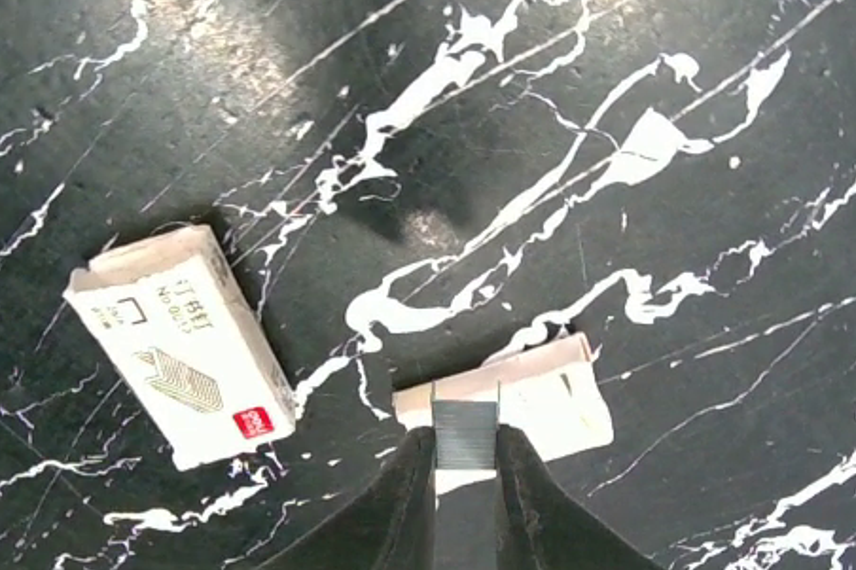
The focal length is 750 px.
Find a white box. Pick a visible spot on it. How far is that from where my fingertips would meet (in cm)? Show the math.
Where the fingertips would meet: at (467, 445), depth ≈ 14.9 cm
White box: at (160, 300), depth ≈ 16.0 cm
Ahead = object depth − fingertip depth = 16.0 − 14.9 = 1.1 cm
Right of the fingertips ≈ -6.6 cm
Down from the fingertips ≈ -3.0 cm
Distance = √(ahead² + right² + down²) = √(1.1² + (-6.6)² + (-3.0)²) = 7.3 cm
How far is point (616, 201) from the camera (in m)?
0.181
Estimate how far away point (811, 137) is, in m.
0.177
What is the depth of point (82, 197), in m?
0.164
